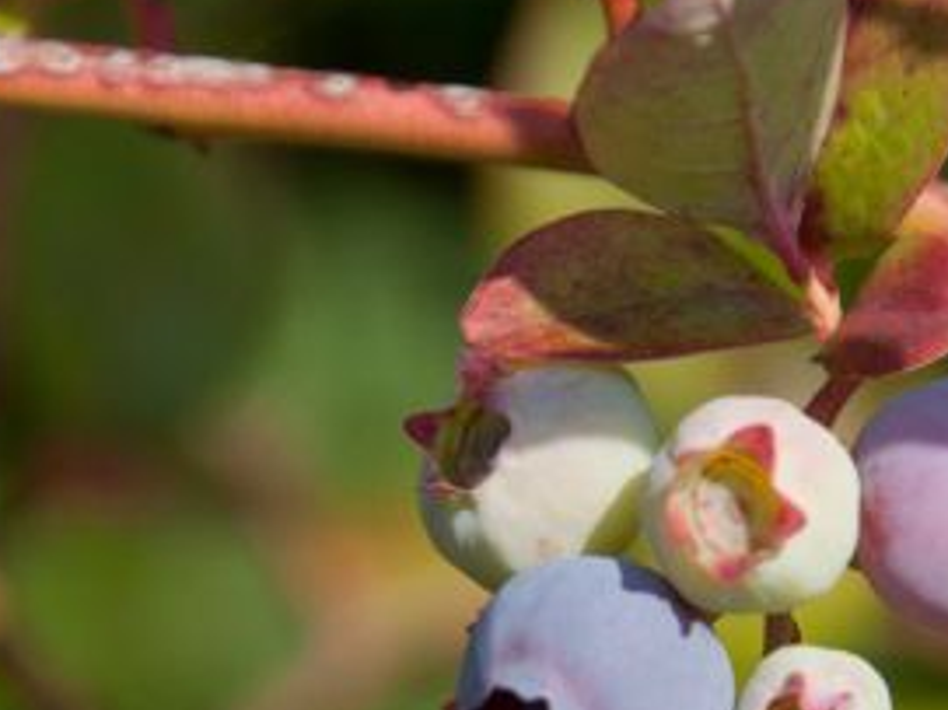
The camera's distance to the blueberry cluster comes out to 0.23 m.
Seen from the camera, the pale green unripe berry at (533, 470) lies at a depth of 0.24 m.
The depth of the purple blueberry at (592, 701) is 0.23 m.
The depth of the spot at (662, 554) is 0.24 m.
Measured from the camera, the spot at (606, 442) is 0.24 m away.
The camera sees the spot at (764, 484) at a depth of 0.23 m.
